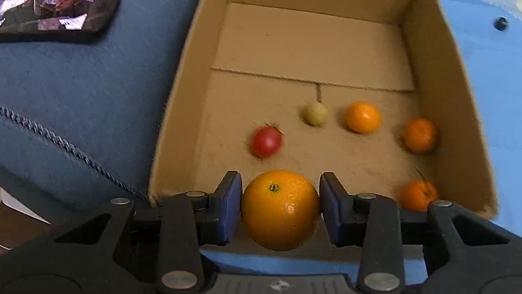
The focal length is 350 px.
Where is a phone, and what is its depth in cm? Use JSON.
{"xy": [64, 11], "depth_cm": 26.4}
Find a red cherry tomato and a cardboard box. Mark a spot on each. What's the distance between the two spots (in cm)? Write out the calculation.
Red cherry tomato: at (267, 138), depth ≈ 35.1 cm
Cardboard box: at (288, 28), depth ≈ 48.4 cm
Difference in the image plane ≈ 14.2 cm
Depth difference = 48.4 − 35.1 = 13.3 cm
Straight-line distance = √(difference in the image plane² + depth difference²) = √(14.2² + 13.3²) = 19.5 cm
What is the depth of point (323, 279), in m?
0.061
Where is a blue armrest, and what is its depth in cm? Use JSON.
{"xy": [61, 124], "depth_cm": 22.8}
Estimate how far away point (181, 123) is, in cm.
30.0
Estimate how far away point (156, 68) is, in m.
0.326
